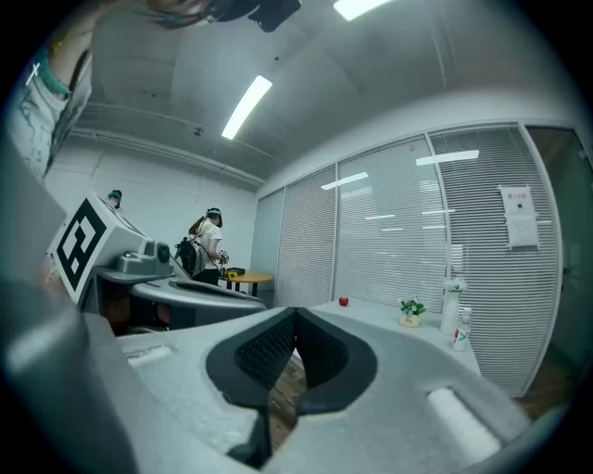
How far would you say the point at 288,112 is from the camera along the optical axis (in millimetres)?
2113

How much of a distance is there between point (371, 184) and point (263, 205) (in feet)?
7.973

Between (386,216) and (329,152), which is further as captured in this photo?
(329,152)

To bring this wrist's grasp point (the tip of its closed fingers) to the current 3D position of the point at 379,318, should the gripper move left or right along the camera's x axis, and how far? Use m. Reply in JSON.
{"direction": "right", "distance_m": 0.562}

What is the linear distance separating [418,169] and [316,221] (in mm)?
1344

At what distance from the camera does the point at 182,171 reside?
2.451 metres

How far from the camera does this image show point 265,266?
8.919 feet

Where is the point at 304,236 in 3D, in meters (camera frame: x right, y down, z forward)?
(0.095, -0.037, 2.043)

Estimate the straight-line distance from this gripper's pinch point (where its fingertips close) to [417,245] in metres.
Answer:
1.371

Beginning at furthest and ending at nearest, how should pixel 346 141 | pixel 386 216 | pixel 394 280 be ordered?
pixel 346 141 → pixel 386 216 → pixel 394 280

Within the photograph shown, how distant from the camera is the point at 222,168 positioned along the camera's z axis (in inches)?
103.47

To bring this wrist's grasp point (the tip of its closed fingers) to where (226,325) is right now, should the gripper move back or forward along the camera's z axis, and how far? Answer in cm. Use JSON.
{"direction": "back", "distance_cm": 3.8}

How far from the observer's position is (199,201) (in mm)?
2696

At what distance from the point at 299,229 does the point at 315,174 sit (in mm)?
901

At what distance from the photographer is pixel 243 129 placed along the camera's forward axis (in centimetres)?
241.9

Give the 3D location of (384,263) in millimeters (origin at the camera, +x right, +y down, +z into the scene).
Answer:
(824, 231, 1189)

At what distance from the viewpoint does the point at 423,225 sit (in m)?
0.969

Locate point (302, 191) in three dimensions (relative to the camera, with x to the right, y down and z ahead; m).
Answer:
(0.076, -0.797, 2.243)

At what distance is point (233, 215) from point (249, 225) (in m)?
0.455

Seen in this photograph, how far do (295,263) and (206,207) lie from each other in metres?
2.393

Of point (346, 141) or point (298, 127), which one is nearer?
point (346, 141)

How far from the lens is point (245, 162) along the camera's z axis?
3105 millimetres

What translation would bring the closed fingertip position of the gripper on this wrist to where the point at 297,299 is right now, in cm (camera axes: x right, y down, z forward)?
(0.6, 82.8, 183.0)

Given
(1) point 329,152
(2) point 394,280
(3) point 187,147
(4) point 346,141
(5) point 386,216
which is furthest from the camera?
(3) point 187,147

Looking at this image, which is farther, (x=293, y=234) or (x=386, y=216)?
(x=293, y=234)

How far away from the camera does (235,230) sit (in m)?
3.136

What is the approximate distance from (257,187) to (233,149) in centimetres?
114.1
